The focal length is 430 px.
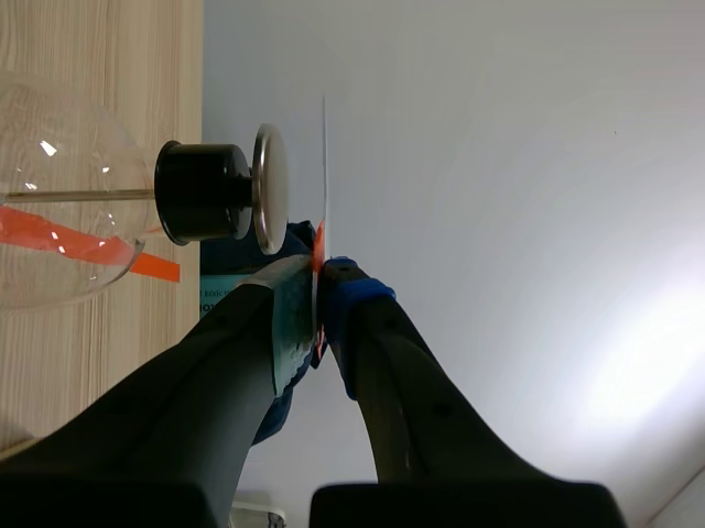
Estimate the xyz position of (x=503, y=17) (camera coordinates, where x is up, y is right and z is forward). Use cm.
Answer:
(48.6, 28.7, 84.7)

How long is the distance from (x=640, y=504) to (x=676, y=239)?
63.65 inches

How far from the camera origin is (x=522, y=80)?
907mm

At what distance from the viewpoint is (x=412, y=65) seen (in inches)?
35.09

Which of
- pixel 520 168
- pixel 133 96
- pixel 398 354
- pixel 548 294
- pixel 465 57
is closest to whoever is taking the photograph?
pixel 398 354

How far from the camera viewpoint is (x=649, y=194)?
1.04 meters

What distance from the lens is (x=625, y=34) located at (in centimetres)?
86.2

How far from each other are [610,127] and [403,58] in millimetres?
493

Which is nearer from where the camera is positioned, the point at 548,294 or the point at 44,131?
the point at 44,131

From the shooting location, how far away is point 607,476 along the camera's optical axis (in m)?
1.87

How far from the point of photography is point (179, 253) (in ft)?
1.49

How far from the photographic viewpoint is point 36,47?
0.828ft

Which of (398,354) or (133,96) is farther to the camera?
(133,96)

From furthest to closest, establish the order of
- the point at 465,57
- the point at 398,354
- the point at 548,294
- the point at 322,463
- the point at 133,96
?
1. the point at 322,463
2. the point at 548,294
3. the point at 465,57
4. the point at 133,96
5. the point at 398,354

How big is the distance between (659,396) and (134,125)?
1.79 meters

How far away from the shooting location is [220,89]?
91.0 centimetres

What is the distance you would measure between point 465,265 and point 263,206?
41.90 inches

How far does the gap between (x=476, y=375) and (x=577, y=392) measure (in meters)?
0.38

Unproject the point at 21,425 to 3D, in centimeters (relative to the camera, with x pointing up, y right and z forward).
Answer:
(-8.9, -18.4, 23.1)

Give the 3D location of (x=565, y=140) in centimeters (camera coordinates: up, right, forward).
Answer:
(27.6, 46.9, 97.3)

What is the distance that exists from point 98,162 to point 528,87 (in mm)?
949

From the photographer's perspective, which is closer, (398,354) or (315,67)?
(398,354)

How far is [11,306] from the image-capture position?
221mm
